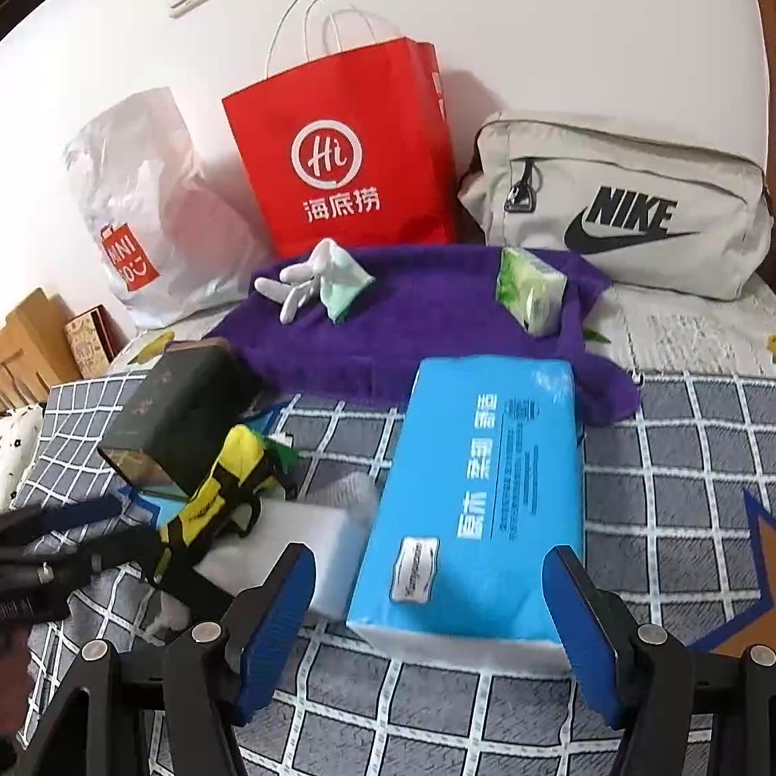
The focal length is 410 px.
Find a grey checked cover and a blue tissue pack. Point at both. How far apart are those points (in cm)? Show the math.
Grey checked cover: at (371, 754), depth ≈ 14.8 cm
Blue tissue pack: at (485, 486), depth ≈ 16.7 cm
Gap in the image plane ≈ 13.4 cm
Depth gap = 16.7 − 14.8 = 1.9 cm
Straight-line distance = √(gap in the image plane² + depth gap²) = √(13.4² + 1.9²) = 13.5 cm
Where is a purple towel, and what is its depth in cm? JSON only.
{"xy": [429, 303], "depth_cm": 38.0}
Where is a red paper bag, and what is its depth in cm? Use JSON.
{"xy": [345, 140], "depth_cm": 33.9}
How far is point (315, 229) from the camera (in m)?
0.43
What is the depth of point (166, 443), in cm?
23.8
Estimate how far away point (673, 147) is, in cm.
28.1
